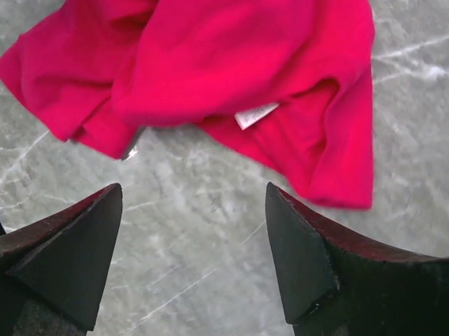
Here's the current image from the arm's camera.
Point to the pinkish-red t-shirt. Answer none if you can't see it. (220, 45)
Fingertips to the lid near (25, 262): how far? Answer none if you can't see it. none
